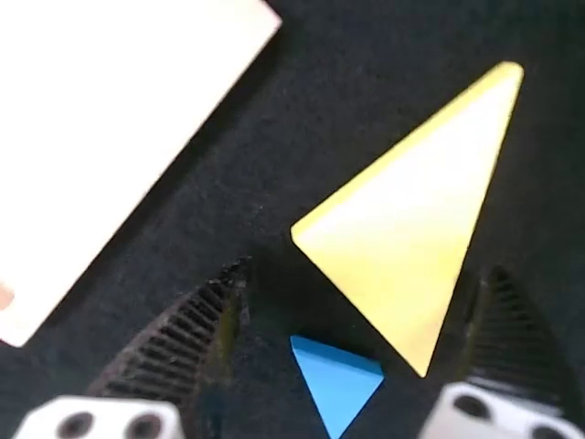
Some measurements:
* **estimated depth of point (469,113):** 10.3 cm
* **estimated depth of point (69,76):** 10.4 cm
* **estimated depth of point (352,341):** 14.2 cm
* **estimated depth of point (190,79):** 10.4 cm
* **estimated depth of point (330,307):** 13.6 cm
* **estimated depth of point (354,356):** 14.4 cm
